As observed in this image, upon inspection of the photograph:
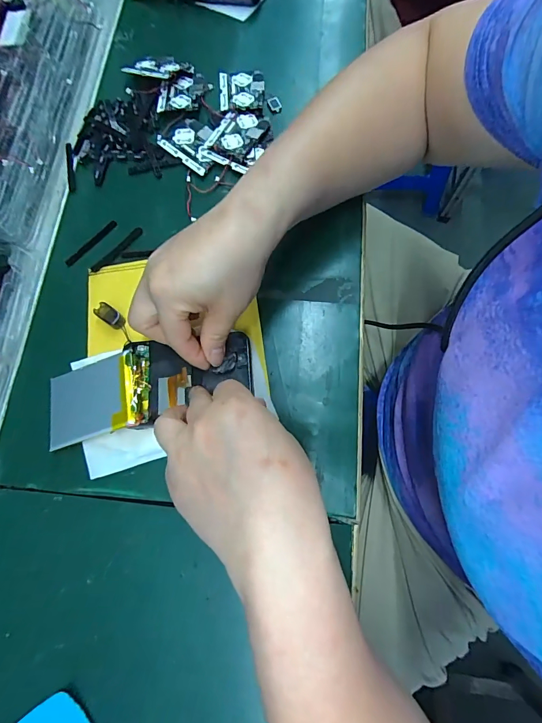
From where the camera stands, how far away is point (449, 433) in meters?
0.26

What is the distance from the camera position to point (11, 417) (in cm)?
30.9

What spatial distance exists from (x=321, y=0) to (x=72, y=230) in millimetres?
403

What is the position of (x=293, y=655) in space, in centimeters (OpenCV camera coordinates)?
(1.0, 13.7, 16.7)

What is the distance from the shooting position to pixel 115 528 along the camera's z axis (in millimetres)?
279

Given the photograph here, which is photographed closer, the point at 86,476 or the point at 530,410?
the point at 530,410

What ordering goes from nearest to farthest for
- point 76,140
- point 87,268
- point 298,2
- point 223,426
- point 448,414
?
1. point 223,426
2. point 448,414
3. point 87,268
4. point 76,140
5. point 298,2

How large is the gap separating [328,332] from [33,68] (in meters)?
0.39

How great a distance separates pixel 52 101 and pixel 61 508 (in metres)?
0.40

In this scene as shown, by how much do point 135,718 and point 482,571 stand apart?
10.02 inches

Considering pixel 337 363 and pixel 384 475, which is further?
pixel 384 475

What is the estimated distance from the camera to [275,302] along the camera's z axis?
32.1 cm

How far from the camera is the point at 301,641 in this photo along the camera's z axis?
167mm

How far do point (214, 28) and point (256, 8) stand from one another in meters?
0.05

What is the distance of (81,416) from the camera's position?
0.939ft

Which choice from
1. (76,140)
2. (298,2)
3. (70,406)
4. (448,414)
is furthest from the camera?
(298,2)

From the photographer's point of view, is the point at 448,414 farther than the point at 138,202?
No

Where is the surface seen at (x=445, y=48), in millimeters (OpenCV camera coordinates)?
(131, -234, 268)

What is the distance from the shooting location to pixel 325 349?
12.06 inches

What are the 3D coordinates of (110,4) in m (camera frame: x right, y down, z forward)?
(-0.203, -0.452, 0.454)

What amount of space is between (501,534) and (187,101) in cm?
47.1

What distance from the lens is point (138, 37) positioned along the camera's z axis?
432 mm

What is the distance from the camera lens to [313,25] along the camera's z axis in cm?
41.4
